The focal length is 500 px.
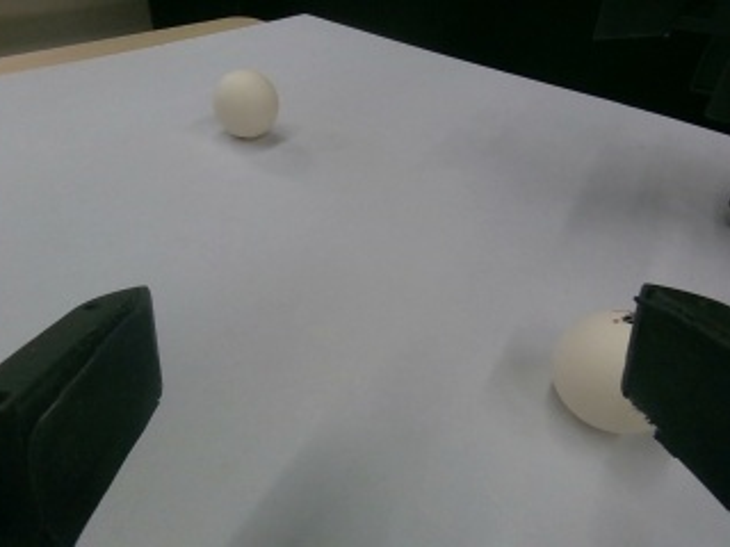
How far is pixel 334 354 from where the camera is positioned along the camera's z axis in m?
0.184

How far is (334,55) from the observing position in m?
0.465

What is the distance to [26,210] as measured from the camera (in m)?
0.225

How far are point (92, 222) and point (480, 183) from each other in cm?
21.5

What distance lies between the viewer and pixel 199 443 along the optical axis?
0.150 m

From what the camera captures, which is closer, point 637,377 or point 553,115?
point 637,377

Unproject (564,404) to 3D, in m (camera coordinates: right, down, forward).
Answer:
(0.072, 0.047, 0.182)

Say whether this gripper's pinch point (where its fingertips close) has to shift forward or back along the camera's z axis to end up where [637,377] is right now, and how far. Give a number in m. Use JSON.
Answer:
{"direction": "back", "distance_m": 0.032}

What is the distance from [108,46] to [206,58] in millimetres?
131

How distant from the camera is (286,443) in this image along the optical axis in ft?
0.506

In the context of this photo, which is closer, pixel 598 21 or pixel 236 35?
pixel 598 21

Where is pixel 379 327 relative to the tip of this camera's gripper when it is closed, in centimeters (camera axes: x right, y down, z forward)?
(0.2, 1.4, 8.5)

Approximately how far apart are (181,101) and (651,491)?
1.123 feet

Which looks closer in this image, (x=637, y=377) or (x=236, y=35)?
(x=637, y=377)

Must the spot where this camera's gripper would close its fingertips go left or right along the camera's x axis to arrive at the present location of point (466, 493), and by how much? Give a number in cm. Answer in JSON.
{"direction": "right", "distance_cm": 2.7}

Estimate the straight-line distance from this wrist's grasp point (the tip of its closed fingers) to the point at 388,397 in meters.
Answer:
0.069

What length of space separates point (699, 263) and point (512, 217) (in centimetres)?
9.9

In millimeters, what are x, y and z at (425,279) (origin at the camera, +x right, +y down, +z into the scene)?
(27, 3, 225)

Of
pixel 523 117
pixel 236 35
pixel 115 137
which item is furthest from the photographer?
pixel 236 35

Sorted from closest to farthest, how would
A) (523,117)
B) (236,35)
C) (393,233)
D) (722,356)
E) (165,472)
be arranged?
(722,356) < (165,472) < (393,233) < (523,117) < (236,35)

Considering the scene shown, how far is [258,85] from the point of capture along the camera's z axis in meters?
0.288

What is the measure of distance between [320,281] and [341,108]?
0.198 m

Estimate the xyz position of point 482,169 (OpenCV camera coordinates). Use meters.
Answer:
(0.074, -0.066, 0.319)

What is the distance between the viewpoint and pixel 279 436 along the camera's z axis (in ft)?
0.511

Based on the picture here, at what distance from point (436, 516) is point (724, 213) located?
0.289 meters

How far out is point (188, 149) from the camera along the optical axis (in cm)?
29.1

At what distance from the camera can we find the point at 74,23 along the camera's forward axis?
1.361m
